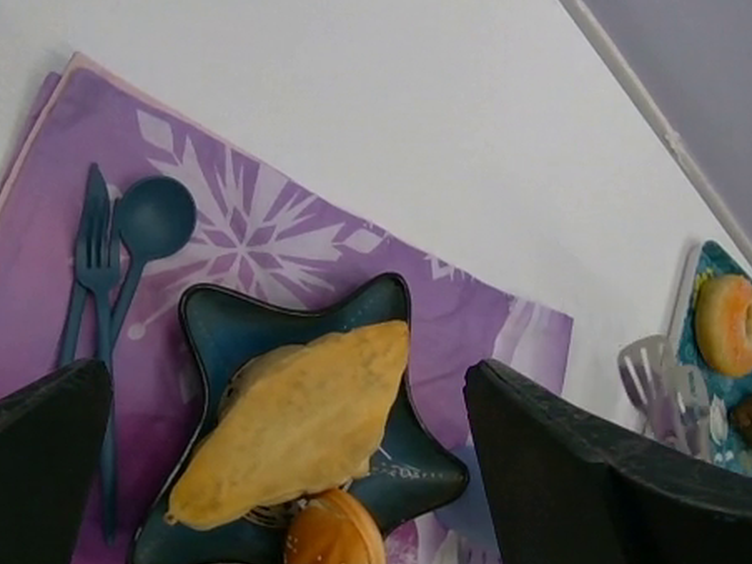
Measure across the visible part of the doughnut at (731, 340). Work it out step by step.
Actual size ≈ 9.7 cm
Edges: (725, 275), (732, 376)
Size in the image = √((732 - 725)² + (376 - 275)²) = 101 px
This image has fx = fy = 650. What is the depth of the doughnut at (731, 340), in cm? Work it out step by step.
Distance = focal length · actual size / size in the image = 650 · 9.7 / 101 = 62.4 cm
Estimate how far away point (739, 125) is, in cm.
61.0
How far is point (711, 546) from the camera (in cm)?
6.2
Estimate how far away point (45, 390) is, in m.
0.120
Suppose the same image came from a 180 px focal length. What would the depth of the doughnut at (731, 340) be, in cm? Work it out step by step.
Distance = focal length · actual size / size in the image = 180 · 9.7 / 101 = 17.3 cm
